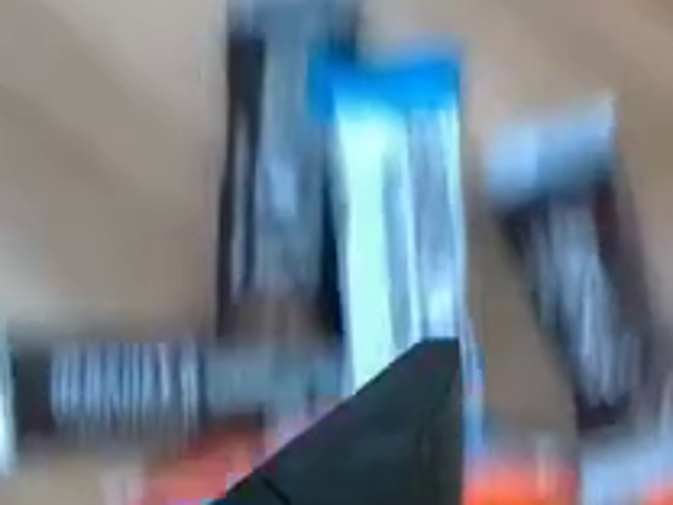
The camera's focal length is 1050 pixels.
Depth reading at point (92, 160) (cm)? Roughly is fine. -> 25
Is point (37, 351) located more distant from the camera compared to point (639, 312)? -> yes
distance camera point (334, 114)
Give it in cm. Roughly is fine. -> 21
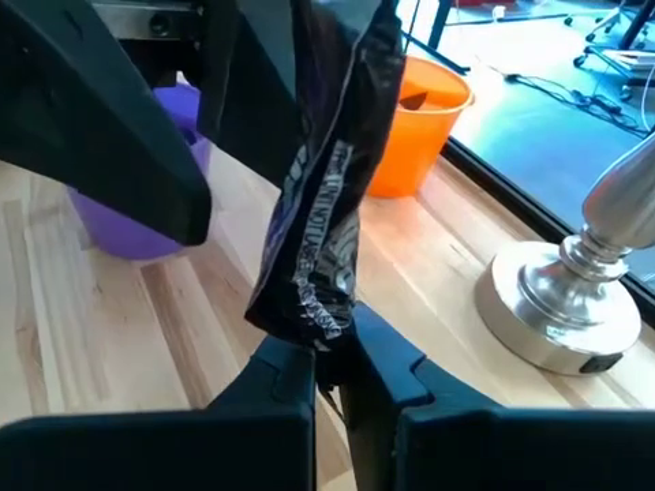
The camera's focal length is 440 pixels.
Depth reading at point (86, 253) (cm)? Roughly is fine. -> 39
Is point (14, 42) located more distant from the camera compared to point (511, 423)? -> yes
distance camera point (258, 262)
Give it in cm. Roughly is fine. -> 42
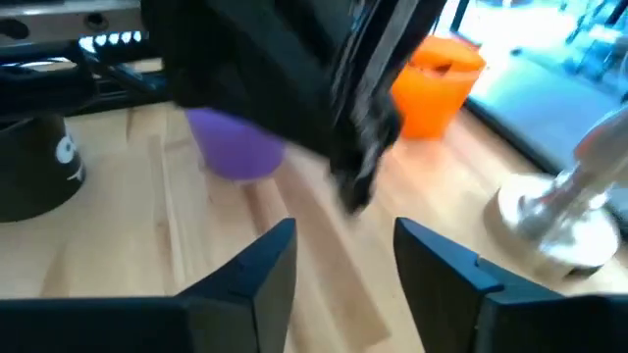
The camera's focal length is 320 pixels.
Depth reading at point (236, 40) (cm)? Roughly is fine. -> 10
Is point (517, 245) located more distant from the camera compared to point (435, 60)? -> no
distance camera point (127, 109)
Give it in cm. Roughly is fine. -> 50
